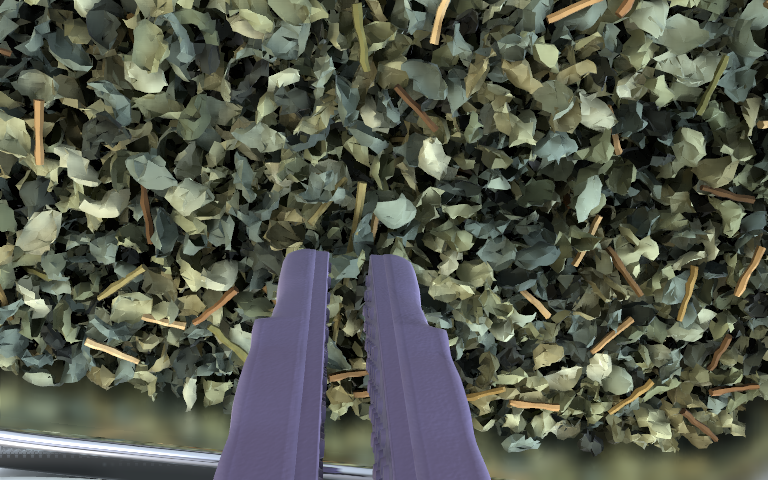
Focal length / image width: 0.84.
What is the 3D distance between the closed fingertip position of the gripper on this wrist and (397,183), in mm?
46

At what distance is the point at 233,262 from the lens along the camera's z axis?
7.71 inches

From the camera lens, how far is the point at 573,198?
7.80 inches

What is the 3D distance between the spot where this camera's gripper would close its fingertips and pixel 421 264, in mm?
50

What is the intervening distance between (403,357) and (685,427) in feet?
0.52

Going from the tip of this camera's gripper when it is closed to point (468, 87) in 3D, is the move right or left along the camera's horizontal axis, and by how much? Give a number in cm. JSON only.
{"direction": "right", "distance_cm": 3.2}

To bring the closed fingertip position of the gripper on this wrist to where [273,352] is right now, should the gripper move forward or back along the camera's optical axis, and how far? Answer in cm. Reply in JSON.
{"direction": "back", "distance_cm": 5.2}

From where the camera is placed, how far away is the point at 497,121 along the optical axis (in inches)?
7.34

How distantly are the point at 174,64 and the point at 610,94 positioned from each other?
123 millimetres

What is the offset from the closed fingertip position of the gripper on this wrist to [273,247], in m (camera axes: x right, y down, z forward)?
(-0.022, -0.009, 0.019)

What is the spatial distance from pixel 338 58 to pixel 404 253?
59 millimetres

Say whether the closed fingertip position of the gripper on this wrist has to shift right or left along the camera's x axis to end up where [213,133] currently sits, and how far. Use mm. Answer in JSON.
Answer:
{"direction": "left", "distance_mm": 41}

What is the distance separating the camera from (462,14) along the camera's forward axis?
17.1 centimetres

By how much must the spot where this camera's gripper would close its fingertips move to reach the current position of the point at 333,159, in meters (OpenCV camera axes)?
(-0.007, -0.037, 0.039)

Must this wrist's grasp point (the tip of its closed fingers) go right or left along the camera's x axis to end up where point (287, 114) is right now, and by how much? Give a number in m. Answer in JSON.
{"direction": "left", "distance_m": 0.019}

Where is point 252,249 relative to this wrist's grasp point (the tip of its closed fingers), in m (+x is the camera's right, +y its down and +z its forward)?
(-0.029, -0.008, 0.024)

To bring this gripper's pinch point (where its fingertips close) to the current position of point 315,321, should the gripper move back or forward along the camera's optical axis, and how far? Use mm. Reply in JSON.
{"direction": "back", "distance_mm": 38}

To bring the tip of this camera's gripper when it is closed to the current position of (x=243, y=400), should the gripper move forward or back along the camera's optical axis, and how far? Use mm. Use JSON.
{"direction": "back", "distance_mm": 65}

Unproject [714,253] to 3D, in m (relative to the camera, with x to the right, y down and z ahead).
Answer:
(0.104, 0.004, 0.203)

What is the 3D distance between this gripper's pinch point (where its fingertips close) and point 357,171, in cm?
4.9
